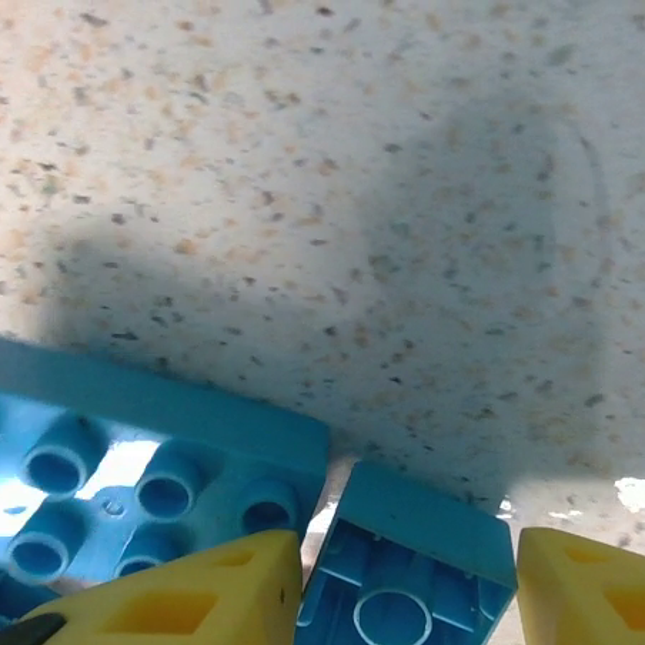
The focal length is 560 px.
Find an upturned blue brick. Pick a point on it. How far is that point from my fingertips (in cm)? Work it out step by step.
Where the fingertips would meet: at (407, 555), depth ≈ 9.3 cm
Upturned blue brick: at (411, 548), depth ≈ 8.9 cm
Ahead = object depth - fingertip depth = 8.9 - 9.3 = -0.4 cm
Right of the fingertips ≈ 0.1 cm
Down from the fingertips ≈ -0.3 cm
Straight-line distance = √(ahead² + right² + down²) = √((-0.4)² + 0.1² + (-0.3)²) = 0.5 cm
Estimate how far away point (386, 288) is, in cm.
10.2
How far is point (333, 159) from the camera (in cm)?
9.7
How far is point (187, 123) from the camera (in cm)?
9.8
